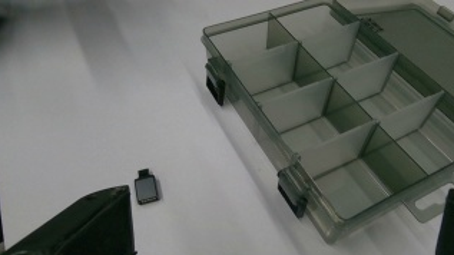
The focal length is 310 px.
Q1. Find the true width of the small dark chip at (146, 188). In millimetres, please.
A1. 16 millimetres

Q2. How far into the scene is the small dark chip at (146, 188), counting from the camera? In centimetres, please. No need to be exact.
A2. 22 centimetres

